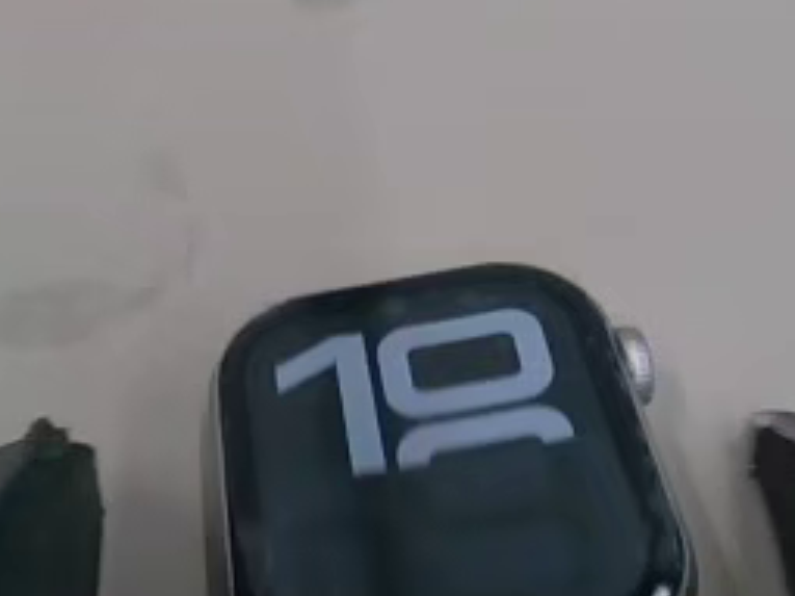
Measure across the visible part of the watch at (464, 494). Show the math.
Real size ≈ 3.4 cm
Opposite edges: (209, 544), (656, 458)
Size in pixels = √((656 − 209)² + (544 − 458)²) = 455 px
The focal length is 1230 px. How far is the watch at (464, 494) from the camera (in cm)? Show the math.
Depth = focal length × real size ÷ size in pixels = 1230 × 3.4 ÷ 455 = 9.2 cm
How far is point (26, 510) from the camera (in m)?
0.091
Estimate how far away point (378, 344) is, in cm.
9.7
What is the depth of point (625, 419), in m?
0.091
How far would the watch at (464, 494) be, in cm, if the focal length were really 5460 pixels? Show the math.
Depth = focal length × real size ÷ size in pixels = 5460 × 3.4 ÷ 455 = 40.8 cm
